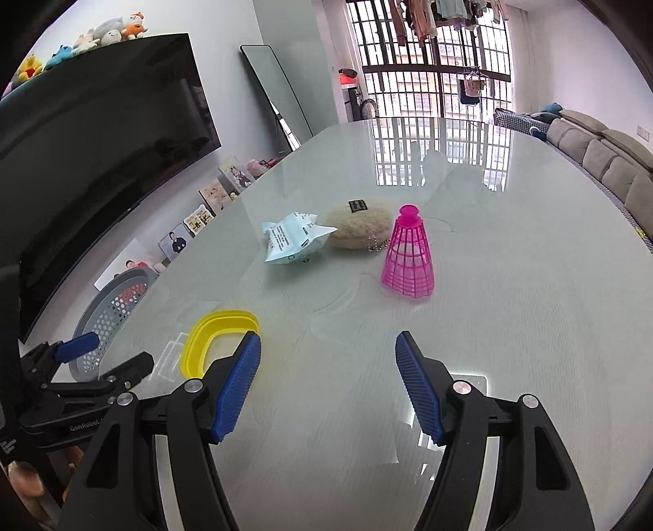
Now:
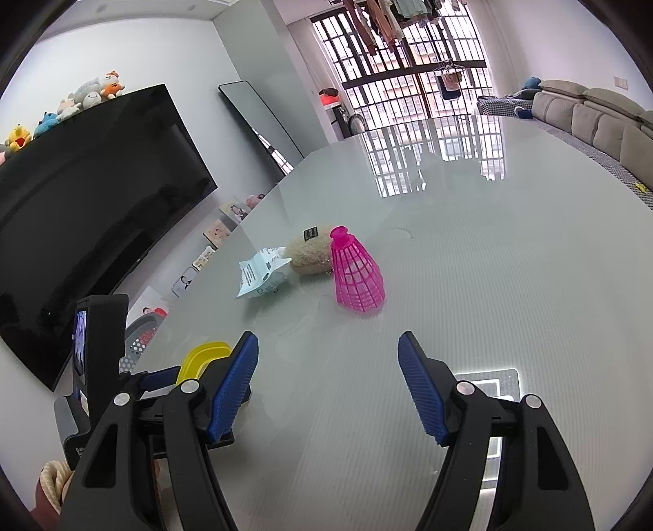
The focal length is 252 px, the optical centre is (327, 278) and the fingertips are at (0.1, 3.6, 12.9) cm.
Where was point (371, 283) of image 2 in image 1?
[428, 269]
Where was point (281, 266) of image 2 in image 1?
[323, 235]
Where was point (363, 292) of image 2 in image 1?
[420, 277]
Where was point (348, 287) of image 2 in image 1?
[405, 270]
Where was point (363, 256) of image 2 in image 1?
[425, 240]
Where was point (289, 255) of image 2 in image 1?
[332, 225]
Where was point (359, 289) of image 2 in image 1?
[417, 273]
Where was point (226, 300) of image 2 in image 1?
[239, 264]
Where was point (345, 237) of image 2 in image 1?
[413, 217]
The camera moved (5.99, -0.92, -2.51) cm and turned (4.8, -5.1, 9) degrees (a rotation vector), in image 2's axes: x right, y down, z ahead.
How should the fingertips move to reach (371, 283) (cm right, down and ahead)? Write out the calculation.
Same point in image 1: (428, 269)
Lens distortion: small
Without the rotation = (428, 269) rotated by (-4.8, 5.1, -9) degrees = (454, 272)
Shift in x = 454 - 371 = 83 px
Pixels from centre = 454 - 327 = 127 px
Depth = (focal length * move right - pixels from centre * move ahead) / shift = (252 * 5.99 - 127 * (-2.51)) / 83 = (1509.48 - (-318.77)) / 83 = 1828.25 / 83 = 22.0 cm
Right of the camera = (x - centre x) * depth / focal length = (371 - 327) * 22.0 / 252 = 3.8 cm
Down from the camera = (y - centre y) * depth / focal length = (283 - 278) * 22.0 / 252 = 0.4 cm
From the fingertips = (right, down, depth) - fingertips = (3.8, 0.4, 22.0) - (0.1, 3.6, 12.9) = (3.7, -3.2, 9.1) cm
Between the fingers? no
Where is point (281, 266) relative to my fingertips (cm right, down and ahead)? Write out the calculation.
Same point in image 1: (323, 235)
Lens distortion: small
Without the rotation = (323, 235) rotated by (-4.8, 5.1, -9) degrees = (340, 256)
Shift in x = 340 - 281 = 59 px
Pixels from centre = 340 - 327 = 13 px
Depth = (focal length * move right - pixels from centre * move ahead) / shift = (252 * 5.99 - 13 * (-2.51)) / 59 = (1509.48 - (-32.63)) / 59 = 1542.11 / 59 = 26.1 cm
Right of the camera = (x - centre x) * depth / focal length = (281 - 327) * 26.1 / 252 = -4.8 cm
Down from the camera = (y - centre y) * depth / focal length = (266 - 278) * 26.1 / 252 = -1.2 cm
From the fingertips = (right, down, depth) - fingertips = (-4.8, -1.2, 26.1) - (0.1, 3.6, 12.9) = (-4.9, -4.8, 13.2) cm
Between the fingers? no
